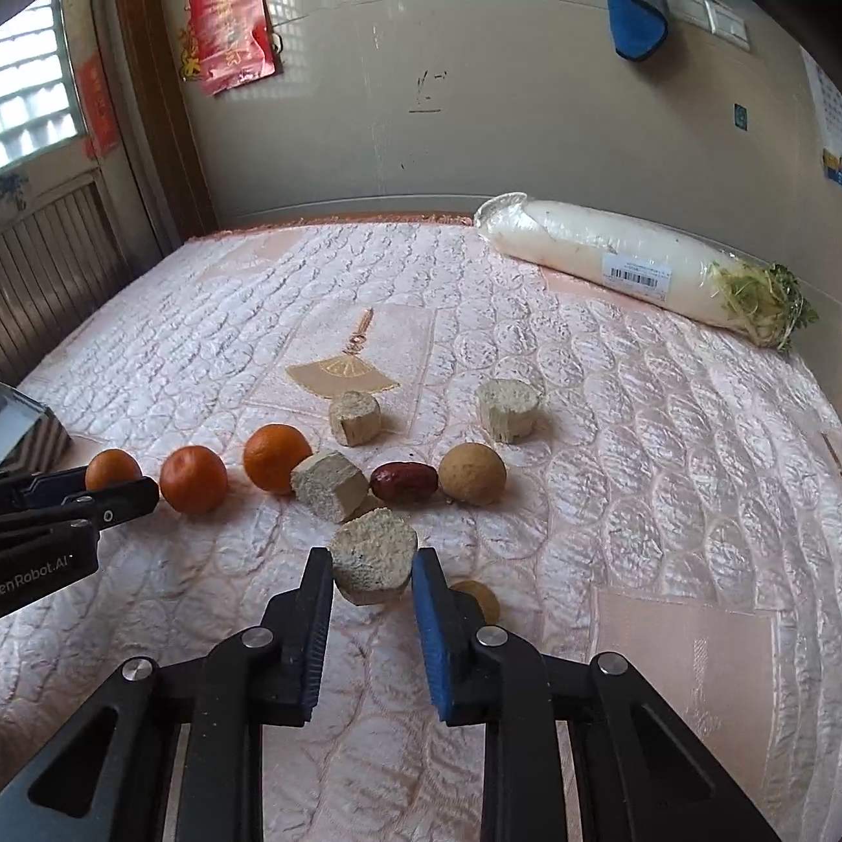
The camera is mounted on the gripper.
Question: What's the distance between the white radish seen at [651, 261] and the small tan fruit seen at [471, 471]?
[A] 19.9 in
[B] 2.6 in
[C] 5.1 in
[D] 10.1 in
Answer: [D] 10.1 in

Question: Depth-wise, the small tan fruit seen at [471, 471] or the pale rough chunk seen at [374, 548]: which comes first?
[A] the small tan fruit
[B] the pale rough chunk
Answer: [B] the pale rough chunk

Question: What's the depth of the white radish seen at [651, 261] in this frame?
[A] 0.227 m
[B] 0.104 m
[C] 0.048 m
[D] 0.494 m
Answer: [A] 0.227 m

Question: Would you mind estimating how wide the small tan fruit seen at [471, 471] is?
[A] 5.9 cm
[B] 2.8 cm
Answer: [B] 2.8 cm

